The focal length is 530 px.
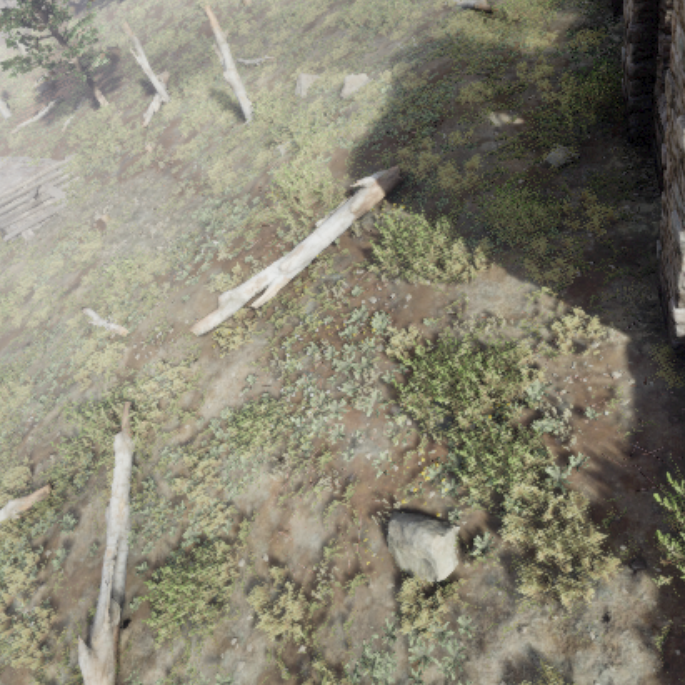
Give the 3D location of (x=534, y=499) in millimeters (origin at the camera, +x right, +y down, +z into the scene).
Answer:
(2504, 1992, 7301)

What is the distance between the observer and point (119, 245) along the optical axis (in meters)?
16.5

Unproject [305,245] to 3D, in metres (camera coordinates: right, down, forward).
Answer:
(-0.77, -2.06, 10.97)

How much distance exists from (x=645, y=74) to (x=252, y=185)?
939cm

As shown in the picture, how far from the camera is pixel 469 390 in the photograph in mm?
7855

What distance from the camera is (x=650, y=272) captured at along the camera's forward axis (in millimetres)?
8406

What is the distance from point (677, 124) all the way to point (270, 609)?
310 inches

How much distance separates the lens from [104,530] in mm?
9776

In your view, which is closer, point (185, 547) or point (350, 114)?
point (185, 547)

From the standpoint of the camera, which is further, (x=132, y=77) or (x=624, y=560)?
(x=132, y=77)

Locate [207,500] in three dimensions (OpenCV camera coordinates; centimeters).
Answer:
(-222, 254, 921)

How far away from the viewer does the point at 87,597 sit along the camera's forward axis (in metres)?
9.16

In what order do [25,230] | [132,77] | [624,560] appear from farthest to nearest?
[132,77], [25,230], [624,560]

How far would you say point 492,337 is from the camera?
8.90m

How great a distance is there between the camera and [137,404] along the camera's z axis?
10.8 m

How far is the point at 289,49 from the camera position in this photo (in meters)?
19.5

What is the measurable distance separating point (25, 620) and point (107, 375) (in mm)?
4436

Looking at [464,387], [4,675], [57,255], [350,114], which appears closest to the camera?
[464,387]

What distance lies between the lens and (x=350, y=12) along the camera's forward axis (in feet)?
59.4

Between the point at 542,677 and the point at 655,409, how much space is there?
3523 mm

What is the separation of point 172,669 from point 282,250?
24.9 feet

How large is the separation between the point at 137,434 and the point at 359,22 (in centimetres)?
1572

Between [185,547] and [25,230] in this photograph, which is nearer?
[185,547]
